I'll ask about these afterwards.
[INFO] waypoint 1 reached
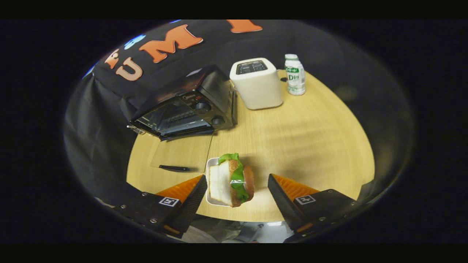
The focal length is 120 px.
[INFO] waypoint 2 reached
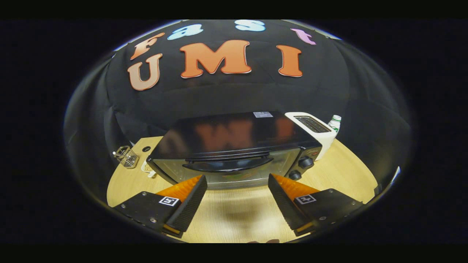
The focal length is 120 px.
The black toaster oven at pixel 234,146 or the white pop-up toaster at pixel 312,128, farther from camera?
The white pop-up toaster is the farther one.
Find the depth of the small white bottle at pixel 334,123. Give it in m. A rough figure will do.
0.38 metres, roughly.
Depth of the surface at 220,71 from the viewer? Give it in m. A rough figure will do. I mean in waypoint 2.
The camera is 0.48 metres from the surface at 220,71.
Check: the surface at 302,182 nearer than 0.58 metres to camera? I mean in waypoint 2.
Yes.
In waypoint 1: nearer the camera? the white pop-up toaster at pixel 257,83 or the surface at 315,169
The surface at 315,169 is closest.
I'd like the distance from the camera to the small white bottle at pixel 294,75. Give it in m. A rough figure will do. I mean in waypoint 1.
The small white bottle at pixel 294,75 sits about 0.29 metres away.
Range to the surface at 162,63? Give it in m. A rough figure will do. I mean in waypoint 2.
Looks like 0.40 metres.
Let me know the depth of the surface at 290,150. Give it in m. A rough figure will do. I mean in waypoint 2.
It's about 0.21 metres away.
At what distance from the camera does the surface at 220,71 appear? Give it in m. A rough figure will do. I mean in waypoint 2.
0.48 metres.
